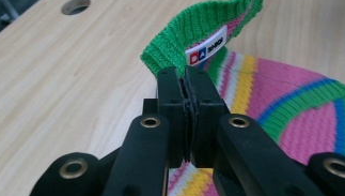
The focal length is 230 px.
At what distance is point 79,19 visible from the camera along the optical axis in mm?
335

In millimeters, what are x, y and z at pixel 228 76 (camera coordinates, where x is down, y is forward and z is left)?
(-22, 234, -55)

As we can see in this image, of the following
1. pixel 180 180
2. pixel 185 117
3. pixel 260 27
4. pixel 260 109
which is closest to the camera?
pixel 185 117

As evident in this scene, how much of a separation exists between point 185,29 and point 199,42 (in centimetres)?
1.4

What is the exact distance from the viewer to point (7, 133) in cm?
23.1

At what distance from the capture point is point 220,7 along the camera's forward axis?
0.14 metres

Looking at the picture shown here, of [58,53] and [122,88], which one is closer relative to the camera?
[122,88]

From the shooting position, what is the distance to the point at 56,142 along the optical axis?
0.720ft

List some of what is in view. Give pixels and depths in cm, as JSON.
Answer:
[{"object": "small white label", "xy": [206, 51], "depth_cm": 14.7}]

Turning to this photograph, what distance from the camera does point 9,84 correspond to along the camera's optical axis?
0.894ft

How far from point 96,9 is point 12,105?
7.26 inches

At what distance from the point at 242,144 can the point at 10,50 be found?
1.168 ft

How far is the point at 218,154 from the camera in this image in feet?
0.27

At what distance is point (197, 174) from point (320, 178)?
13.2 cm

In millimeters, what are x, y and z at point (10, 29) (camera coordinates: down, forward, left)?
(-106, 342, 252)

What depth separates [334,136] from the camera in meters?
0.19

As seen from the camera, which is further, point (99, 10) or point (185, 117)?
point (99, 10)

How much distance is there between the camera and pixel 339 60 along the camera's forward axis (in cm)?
24.3
